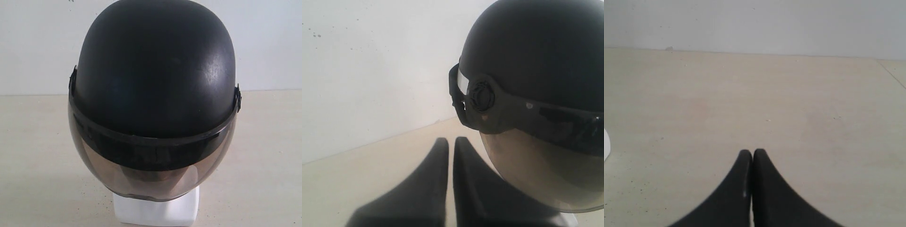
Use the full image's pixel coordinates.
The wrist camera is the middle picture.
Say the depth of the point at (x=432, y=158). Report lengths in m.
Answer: That's 0.091 metres.
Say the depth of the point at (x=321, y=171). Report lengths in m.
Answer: That's 0.652 metres.
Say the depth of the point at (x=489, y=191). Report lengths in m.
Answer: That's 0.068 metres.
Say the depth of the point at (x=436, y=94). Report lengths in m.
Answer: That's 0.784 metres.
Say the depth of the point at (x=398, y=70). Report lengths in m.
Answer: That's 0.692 metres.
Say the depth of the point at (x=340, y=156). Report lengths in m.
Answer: That's 0.714 metres.
